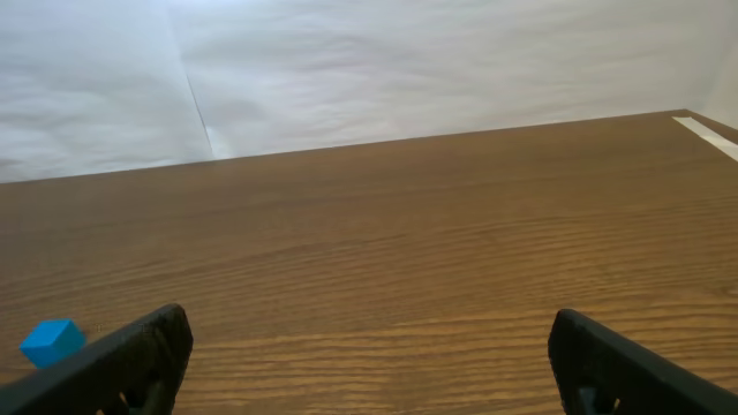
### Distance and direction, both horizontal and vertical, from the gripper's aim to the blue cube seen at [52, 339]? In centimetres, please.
left: 25.4 centimetres, down: 15.8 centimetres

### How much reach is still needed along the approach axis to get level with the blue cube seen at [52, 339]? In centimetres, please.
roughly 13.7 centimetres

